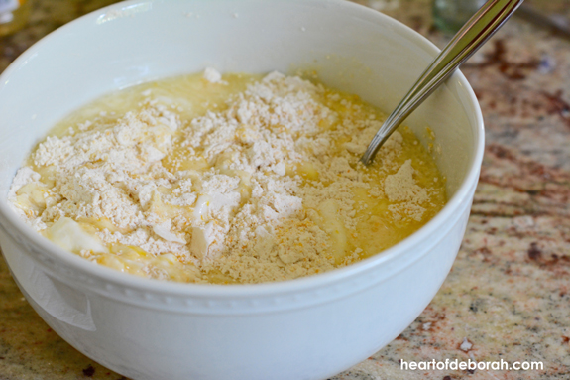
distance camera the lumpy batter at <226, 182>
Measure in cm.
40.5 centimetres.

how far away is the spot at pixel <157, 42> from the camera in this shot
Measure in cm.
47.3 centimetres.

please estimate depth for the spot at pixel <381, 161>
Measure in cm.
43.0 centimetres.

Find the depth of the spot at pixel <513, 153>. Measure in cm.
51.8 centimetres.

